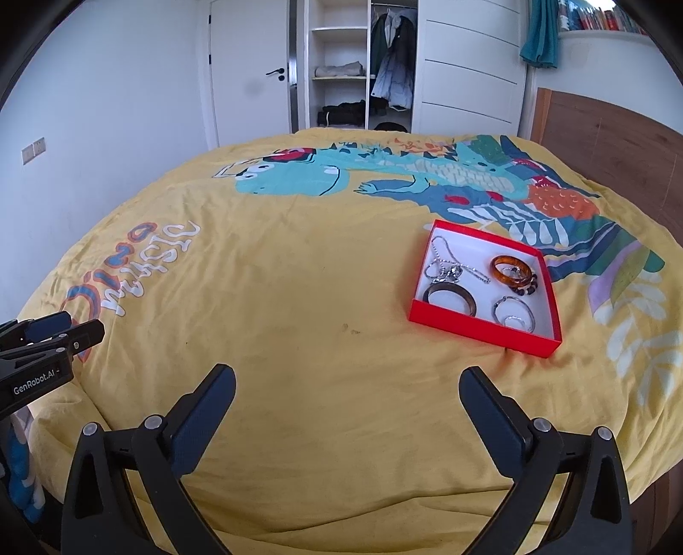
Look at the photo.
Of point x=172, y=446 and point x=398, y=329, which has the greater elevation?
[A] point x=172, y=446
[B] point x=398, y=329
A
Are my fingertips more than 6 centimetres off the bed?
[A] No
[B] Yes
B
